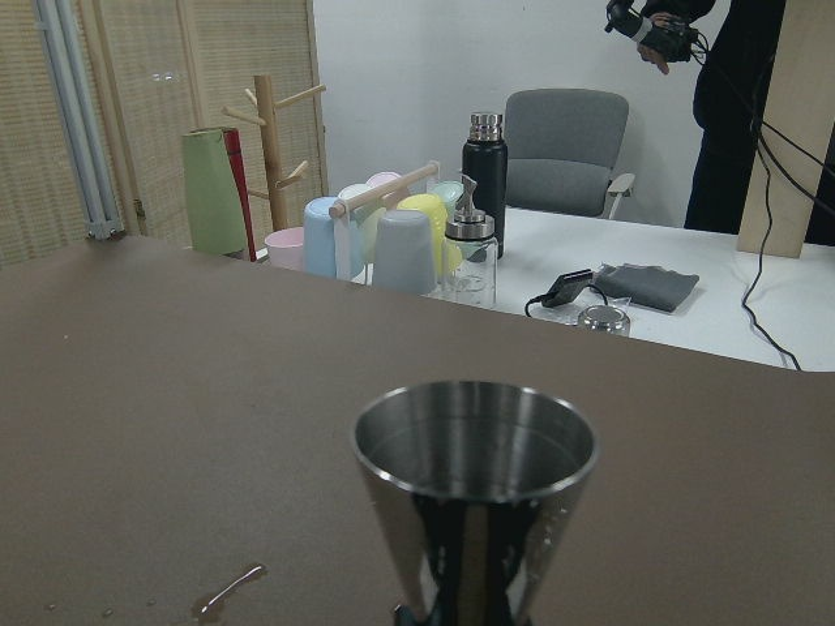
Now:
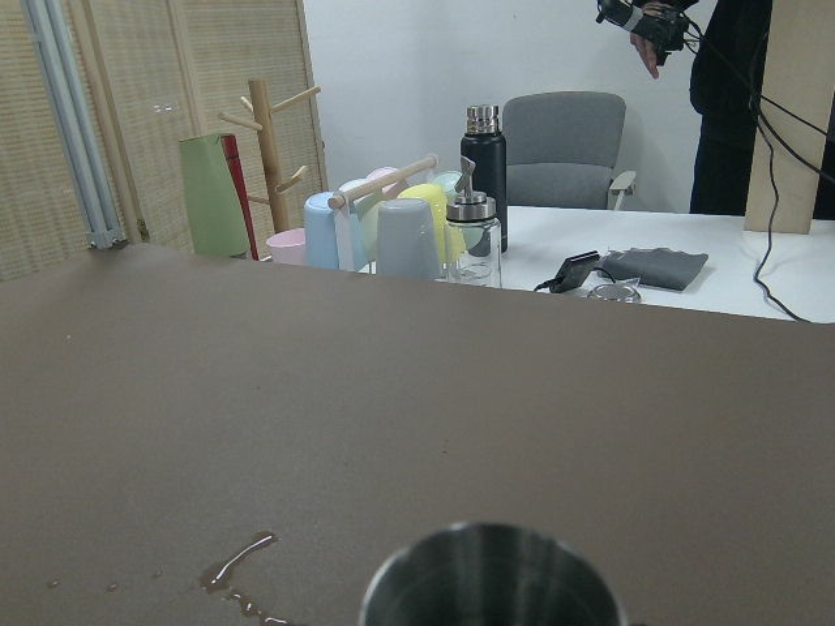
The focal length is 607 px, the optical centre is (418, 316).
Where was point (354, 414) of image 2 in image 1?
[345, 441]
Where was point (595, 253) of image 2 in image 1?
[588, 271]
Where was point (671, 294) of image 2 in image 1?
[659, 315]
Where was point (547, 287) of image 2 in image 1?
[539, 301]
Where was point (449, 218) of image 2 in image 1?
[448, 235]
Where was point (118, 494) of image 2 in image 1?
[114, 514]
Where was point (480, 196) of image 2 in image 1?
[480, 215]
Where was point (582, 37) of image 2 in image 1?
[590, 32]
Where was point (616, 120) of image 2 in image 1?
[618, 121]
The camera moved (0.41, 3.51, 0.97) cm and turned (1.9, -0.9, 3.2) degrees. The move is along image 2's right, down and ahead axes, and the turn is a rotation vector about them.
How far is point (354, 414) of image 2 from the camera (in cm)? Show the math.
Same point in image 1: (345, 441)
Lens distortion: small
Without the rotation = (345, 441) rotated by (-1.9, 0.9, -3.2) degrees = (362, 466)
Shift in y = 466 - 414 = 52 px
Pixels from centre = 466 - 316 = 150 px
Depth = (focal length * move down - pixels from centre * move ahead) / shift = (607 * 3.51 - 150 * 0.97) / 52 = (2130.57 - 145.5) / 52 = 1985.07 / 52 = 38.2 cm
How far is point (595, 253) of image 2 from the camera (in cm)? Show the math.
Same point in image 1: (588, 271)
Lens distortion: small
Without the rotation = (588, 271) rotated by (-1.9, 0.9, -3.2) degrees = (596, 281)
Shift in y = 281 - 253 = 28 px
Pixels from centre = 281 - 316 = -35 px
Depth = (focal length * move down - pixels from centre * move ahead) / shift = (607 * 3.51 - (-35) * 0.97) / 28 = (2130.57 - (-33.95)) / 28 = 2164.52 / 28 = 77.3 cm
